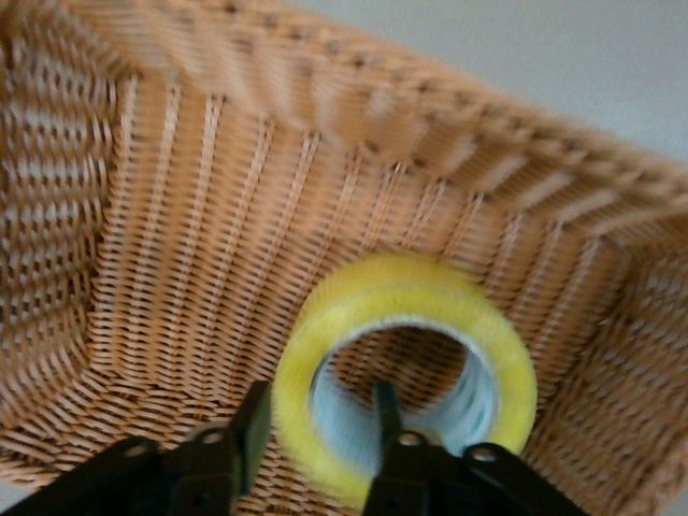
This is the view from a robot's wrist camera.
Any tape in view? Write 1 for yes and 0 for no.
1
